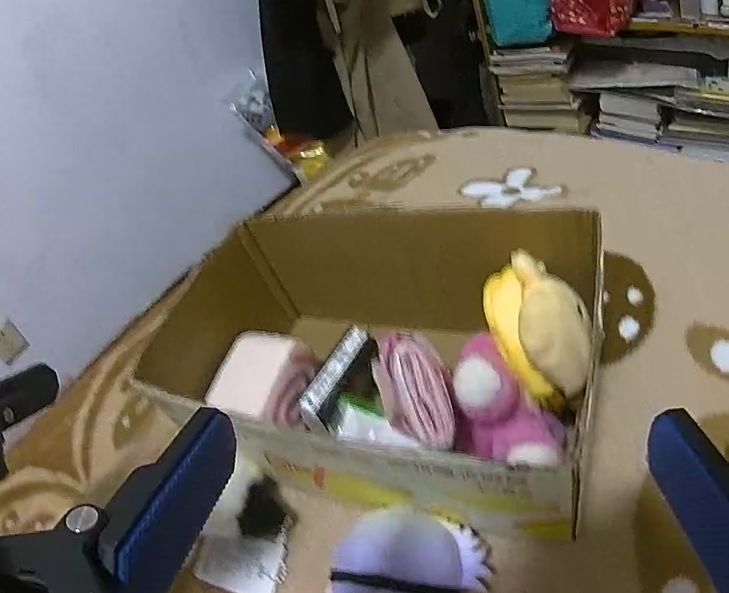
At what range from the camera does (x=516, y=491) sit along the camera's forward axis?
0.578 feet

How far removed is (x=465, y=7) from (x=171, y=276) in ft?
3.48

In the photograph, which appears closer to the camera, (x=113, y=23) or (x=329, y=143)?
(x=113, y=23)

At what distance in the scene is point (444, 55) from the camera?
1150 millimetres

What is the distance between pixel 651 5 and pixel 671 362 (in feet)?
3.25

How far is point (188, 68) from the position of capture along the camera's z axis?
1130mm

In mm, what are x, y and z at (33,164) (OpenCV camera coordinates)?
(-790, -287, 938)

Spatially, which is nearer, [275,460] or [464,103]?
[275,460]

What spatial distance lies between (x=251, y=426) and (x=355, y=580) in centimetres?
8.8

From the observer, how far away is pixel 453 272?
0.30m

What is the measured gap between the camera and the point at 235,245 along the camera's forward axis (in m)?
0.34

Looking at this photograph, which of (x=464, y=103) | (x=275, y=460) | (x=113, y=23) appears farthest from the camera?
(x=464, y=103)

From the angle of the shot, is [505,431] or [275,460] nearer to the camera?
[505,431]

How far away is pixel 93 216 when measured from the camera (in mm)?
1086

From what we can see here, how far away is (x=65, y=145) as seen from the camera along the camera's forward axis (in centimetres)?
98.1

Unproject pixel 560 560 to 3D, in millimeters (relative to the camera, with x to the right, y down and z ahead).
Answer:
(96, 139, 215)

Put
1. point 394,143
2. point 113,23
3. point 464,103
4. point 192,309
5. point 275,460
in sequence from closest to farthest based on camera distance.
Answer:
point 275,460 < point 192,309 < point 394,143 < point 113,23 < point 464,103

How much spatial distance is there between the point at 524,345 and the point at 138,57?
1.21 metres

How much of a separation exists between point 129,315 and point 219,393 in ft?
3.51

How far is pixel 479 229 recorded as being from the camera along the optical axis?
0.879ft

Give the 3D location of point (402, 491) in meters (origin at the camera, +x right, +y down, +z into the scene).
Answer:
(0.015, 0.091, 0.218)

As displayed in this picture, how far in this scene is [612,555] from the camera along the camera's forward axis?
0.673ft

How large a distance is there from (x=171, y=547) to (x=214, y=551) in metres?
0.23
